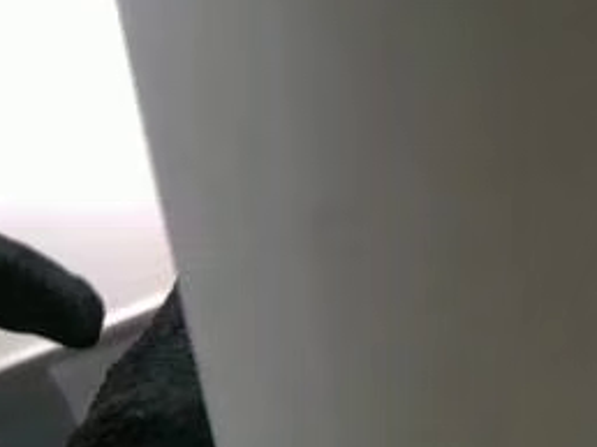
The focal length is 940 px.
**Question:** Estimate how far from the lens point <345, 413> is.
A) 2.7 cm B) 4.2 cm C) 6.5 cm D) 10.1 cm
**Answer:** C

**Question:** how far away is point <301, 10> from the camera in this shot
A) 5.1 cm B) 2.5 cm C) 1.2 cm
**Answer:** A

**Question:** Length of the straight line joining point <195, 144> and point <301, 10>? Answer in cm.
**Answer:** 1.4 cm

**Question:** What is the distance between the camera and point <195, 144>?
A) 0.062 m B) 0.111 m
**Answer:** A

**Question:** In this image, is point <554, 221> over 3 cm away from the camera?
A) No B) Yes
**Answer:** B

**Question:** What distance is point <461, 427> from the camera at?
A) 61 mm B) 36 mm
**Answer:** A

